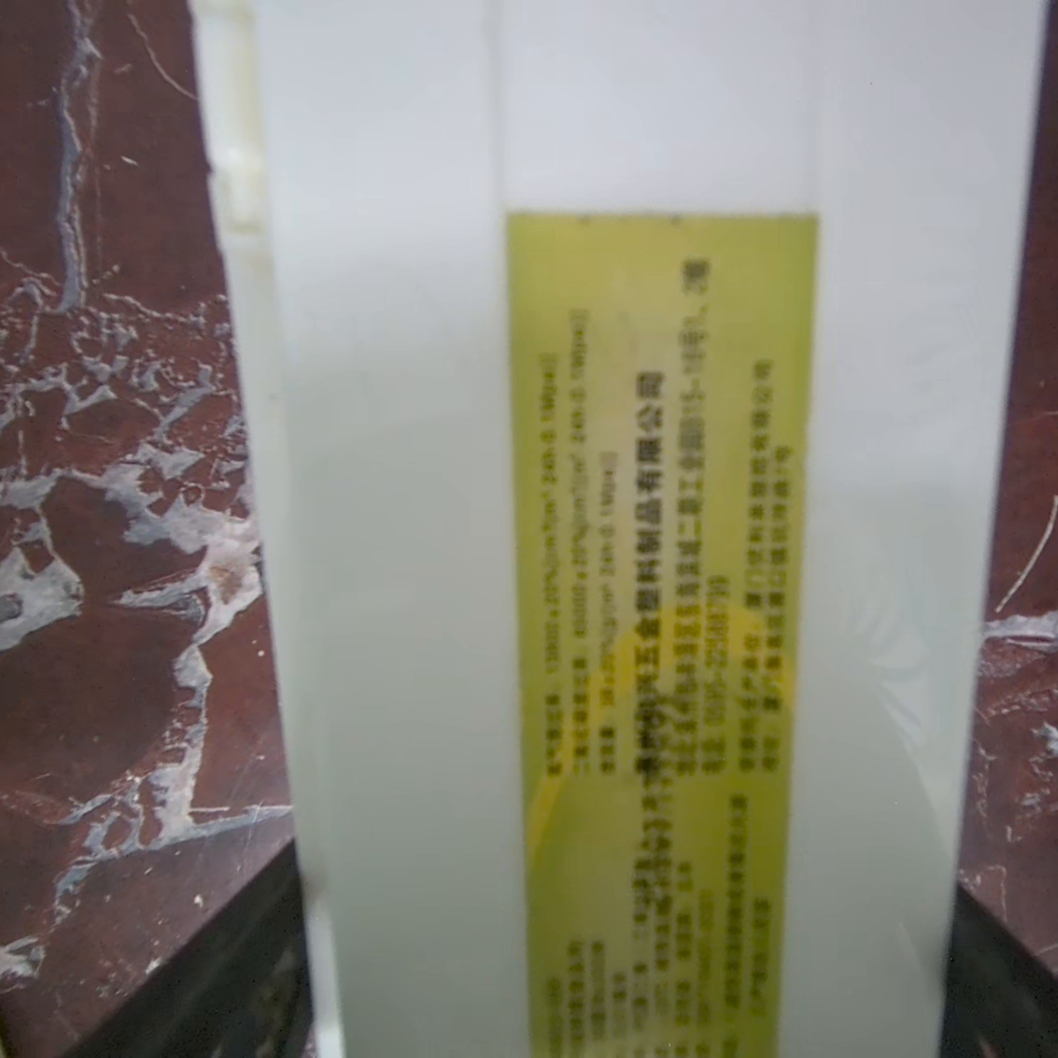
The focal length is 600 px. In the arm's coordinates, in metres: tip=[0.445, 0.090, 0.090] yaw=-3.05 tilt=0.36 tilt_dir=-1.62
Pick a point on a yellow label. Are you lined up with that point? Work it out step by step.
Yellow label: pixel (661, 310)
Spot straight below the gripper: (601, 859)
Gap right in the picture ≈ 0.004 m
Gap up in the picture ≈ 0.073 m
Picture right, in the arm's axes = (cos(yaw), sin(yaw)) = (cos(-3.05), sin(-3.05)) = (-0.996, -0.091)
Picture up, in the arm's axes = (-sin(yaw), cos(yaw)) = (0.091, -0.996)
Move = gap right × picture right + gap up × picture up = 0.004 × (-0.996, -0.091) + 0.073 × (0.091, -0.996) = (0.003, -0.073) m
Target = tip + move = (0.445, 0.090) + (0.003, -0.073) = (0.448, 0.017) m
Length of the move = √(0.003² + (-0.073)²) = 0.073 m
Lined up (within 0.02 m)? 0.073 ≥ 0.02, so no
